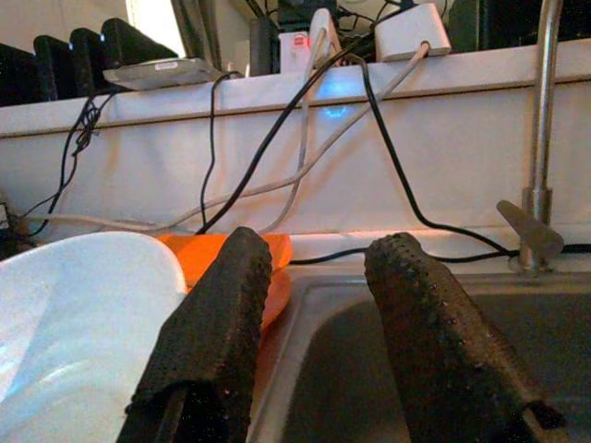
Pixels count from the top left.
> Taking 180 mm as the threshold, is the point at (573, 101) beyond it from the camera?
yes
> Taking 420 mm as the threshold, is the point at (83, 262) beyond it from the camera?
no
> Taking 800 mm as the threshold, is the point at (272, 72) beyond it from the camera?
no
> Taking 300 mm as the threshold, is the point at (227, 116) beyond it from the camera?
yes
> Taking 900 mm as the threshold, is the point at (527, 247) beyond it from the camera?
no
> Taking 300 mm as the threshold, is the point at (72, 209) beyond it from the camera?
yes
